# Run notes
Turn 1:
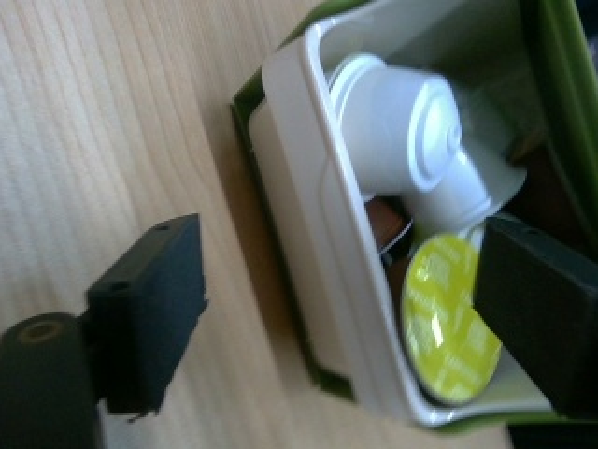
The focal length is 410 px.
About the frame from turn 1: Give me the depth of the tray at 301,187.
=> 131 millimetres
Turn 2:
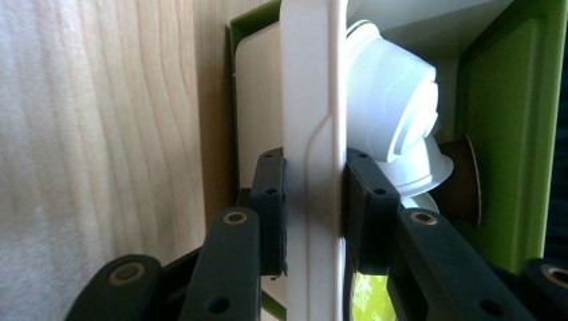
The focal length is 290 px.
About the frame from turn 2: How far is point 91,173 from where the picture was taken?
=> 79 millimetres
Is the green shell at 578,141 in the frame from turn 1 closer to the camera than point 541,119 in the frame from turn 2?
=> no
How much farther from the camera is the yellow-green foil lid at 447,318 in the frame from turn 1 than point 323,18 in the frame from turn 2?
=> 55 millimetres
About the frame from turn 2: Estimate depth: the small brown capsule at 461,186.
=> 142 millimetres
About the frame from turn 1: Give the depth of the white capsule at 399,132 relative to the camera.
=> 125 millimetres
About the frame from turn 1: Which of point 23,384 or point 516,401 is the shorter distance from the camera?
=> point 23,384
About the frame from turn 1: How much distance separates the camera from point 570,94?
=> 125 millimetres
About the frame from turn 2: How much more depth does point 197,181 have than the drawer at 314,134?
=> 44 millimetres
